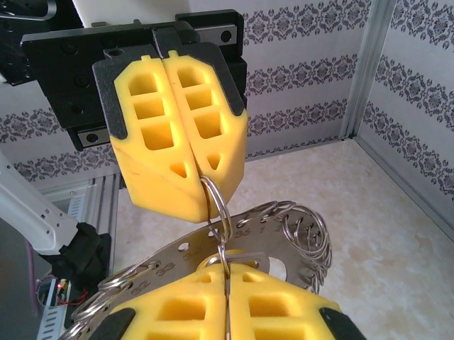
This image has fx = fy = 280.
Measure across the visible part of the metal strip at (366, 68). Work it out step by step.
True size ≈ 5.1 cm
Edge pixels: (357, 66), (375, 71)
Size in pixels = √((375 - 357)² + (71 - 66)²) = 19 px
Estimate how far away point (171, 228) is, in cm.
66.0
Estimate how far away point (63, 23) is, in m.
0.191
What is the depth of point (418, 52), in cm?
61.5
